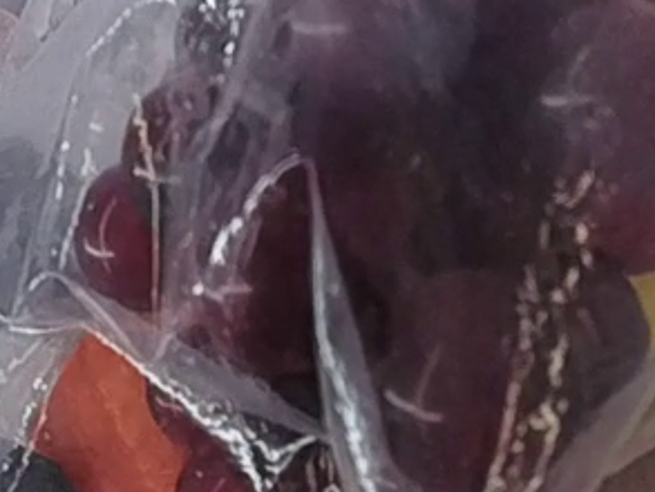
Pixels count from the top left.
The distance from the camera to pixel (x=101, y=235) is 4 in.
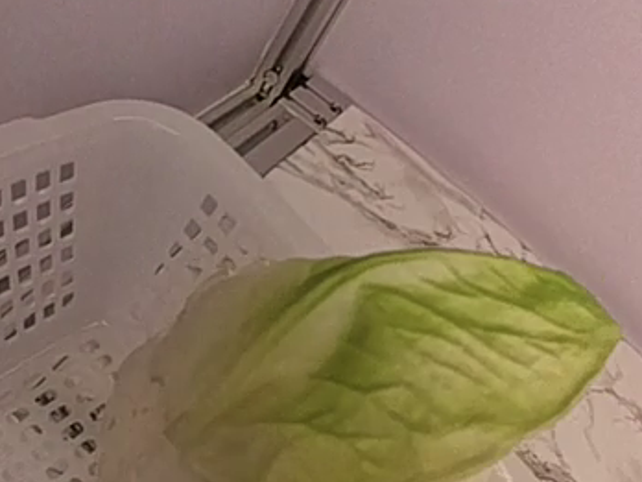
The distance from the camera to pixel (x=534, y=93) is 18 in.
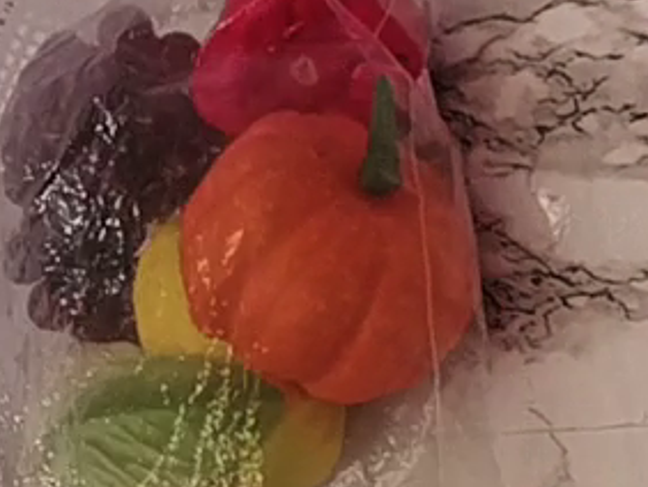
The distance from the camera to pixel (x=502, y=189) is 9 in.
